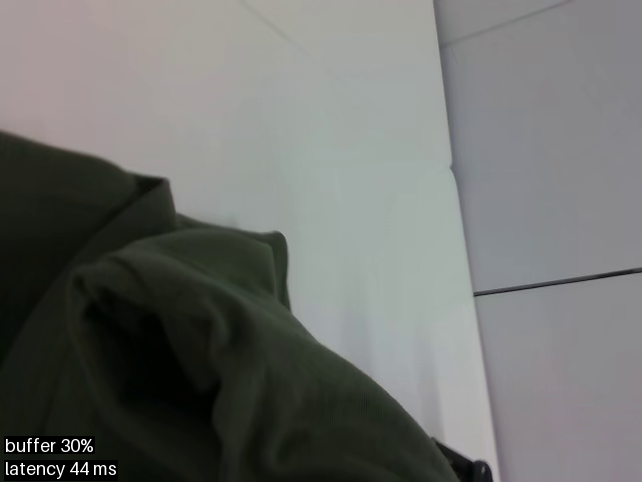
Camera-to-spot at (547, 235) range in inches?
32.1
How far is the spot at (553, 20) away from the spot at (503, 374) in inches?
19.2
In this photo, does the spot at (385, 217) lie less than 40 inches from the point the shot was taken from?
yes
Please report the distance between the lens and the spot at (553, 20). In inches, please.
33.3
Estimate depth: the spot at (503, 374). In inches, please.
32.3
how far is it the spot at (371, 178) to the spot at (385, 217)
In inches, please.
1.7
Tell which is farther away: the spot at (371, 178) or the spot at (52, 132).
spot at (371, 178)
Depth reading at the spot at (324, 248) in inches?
19.3
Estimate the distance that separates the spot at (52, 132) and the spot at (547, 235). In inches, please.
27.0
